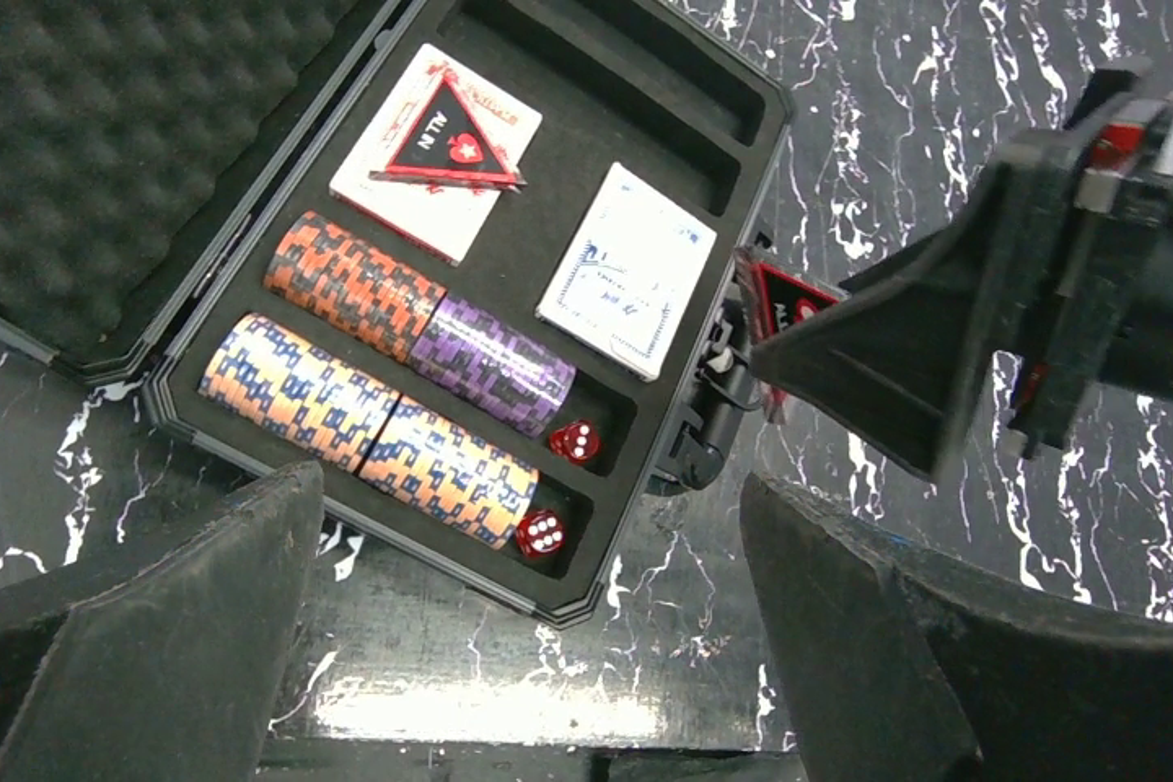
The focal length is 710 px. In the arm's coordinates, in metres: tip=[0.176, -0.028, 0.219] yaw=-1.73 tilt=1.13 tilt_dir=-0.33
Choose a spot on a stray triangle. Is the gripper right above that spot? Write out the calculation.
Stray triangle: pixel (443, 155)
Spot straight below the gripper: (406, 518)
Gap right in the picture ≈ 0.008 m
Gap up in the picture ≈ 0.161 m
Picture right, in the arm's axes = (cos(yaw), sin(yaw)) = (cos(-1.73), sin(-1.73)) = (-0.159, -0.987)
Picture up, in the arm's axes = (-sin(yaw), cos(yaw)) = (0.987, -0.159)
Move = gap right · picture right + gap up · picture up = 0.008 · (-0.159, -0.987) + 0.161 · (0.987, -0.159) = (0.158, -0.033) m
Goal = tip + move = (0.176, -0.028) + (0.158, -0.033) = (0.334, -0.061) m
Distance to move = √(0.158² + (-0.033)²) = 0.161 m
Lined up (within 0.02 m)? 0.161 ≥ 0.02, so no
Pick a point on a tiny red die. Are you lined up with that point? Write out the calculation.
Tiny red die: pixel (540, 536)
Spot straight below the gripper: (406, 518)
Gap right in the picture ≈ 0.061 m
Gap up in the picture ≈ -0.006 m
Picture right, in the arm's axes = (cos(yaw), sin(yaw)) = (cos(-1.73), sin(-1.73)) = (-0.159, -0.987)
Picture up, in the arm's axes = (-sin(yaw), cos(yaw)) = (0.987, -0.159)
Move = gap right · picture right + gap up · picture up = 0.061 · (-0.159, -0.987) + (-0.006) · (0.987, -0.159) = (-0.016, -0.059) m
Goal = tip + move = (0.176, -0.028) + (-0.016, -0.059) = (0.160, -0.087) m
Distance to move = √((-0.016)² + (-0.059)²) = 0.061 m
Lined up (within 0.02 m)? 0.061 ≥ 0.02, so no
